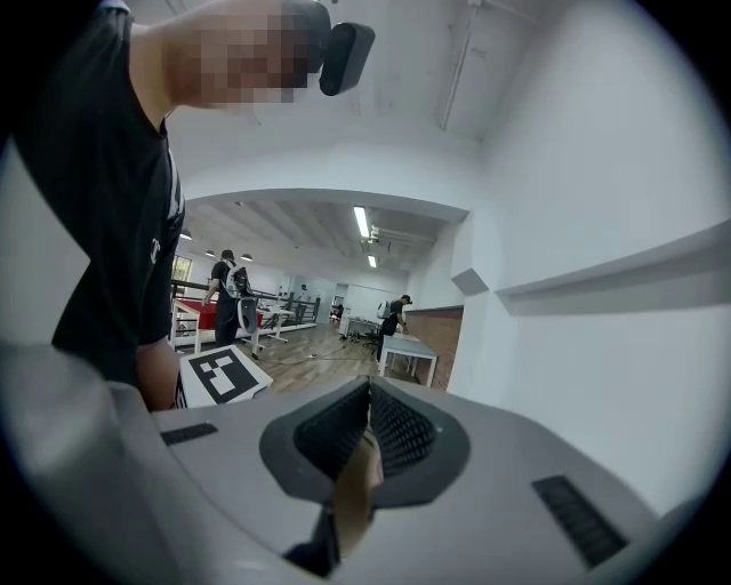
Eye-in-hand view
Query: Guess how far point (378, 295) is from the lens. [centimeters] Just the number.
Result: 558.9
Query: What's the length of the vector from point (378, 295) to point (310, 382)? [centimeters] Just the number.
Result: 355.3
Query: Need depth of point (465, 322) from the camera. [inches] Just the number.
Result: 54.0
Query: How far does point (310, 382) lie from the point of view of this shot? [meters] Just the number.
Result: 2.598
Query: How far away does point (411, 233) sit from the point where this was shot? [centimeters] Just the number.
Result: 341.3
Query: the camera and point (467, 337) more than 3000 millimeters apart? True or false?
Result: false
